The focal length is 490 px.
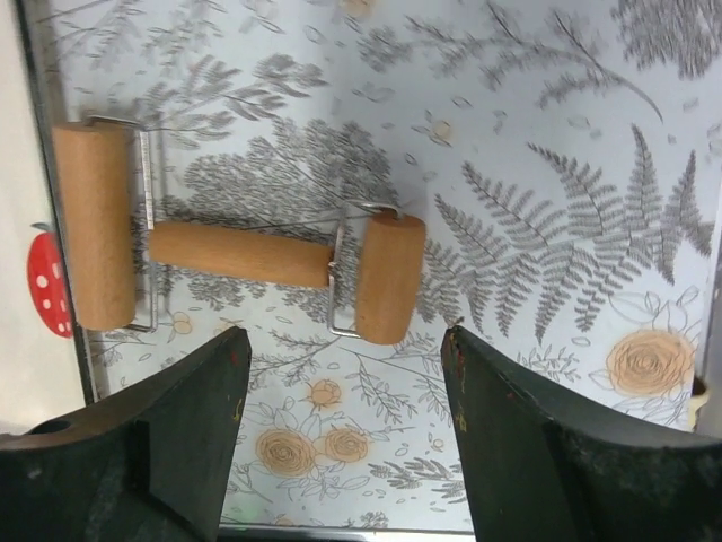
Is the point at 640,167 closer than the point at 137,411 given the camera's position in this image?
No

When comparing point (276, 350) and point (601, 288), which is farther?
point (276, 350)

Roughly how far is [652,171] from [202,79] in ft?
0.69

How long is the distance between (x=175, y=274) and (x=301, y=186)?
9.1cm

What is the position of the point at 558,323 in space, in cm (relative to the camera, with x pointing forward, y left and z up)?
(25.2, -10.1, -2.7)

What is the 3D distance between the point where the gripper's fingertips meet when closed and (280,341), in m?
0.14

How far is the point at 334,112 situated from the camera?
0.23 m

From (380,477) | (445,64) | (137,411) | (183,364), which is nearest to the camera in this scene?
(137,411)

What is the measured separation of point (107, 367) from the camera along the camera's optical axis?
0.986 ft

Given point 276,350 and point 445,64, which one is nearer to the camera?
point 445,64

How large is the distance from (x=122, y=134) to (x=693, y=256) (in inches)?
10.92

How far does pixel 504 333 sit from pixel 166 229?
181 millimetres

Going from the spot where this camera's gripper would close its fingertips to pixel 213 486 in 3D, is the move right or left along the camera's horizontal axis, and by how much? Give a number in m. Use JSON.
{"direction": "left", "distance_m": 0.028}

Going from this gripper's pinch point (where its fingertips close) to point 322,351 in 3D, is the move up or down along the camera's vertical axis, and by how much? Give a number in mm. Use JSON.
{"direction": "down", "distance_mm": 26}

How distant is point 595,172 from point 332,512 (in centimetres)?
26.2

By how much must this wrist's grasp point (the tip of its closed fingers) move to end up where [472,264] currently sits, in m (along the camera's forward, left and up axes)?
(0.098, -0.060, 0.023)

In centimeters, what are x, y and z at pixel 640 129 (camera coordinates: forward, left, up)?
(21.4, -12.1, 6.1)

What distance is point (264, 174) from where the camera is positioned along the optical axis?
24.3cm

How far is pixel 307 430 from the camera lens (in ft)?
0.99

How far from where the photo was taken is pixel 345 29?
0.21 metres

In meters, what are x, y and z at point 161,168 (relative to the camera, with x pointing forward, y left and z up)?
(0.249, 0.103, 0.053)

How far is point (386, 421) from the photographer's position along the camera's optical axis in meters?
0.29

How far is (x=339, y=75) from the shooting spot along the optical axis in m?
0.22

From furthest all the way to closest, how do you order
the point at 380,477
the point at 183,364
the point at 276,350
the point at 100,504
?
the point at 380,477 → the point at 276,350 → the point at 183,364 → the point at 100,504

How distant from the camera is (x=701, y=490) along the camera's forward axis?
45mm

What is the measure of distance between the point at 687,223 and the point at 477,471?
183 mm

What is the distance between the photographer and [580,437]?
67 mm
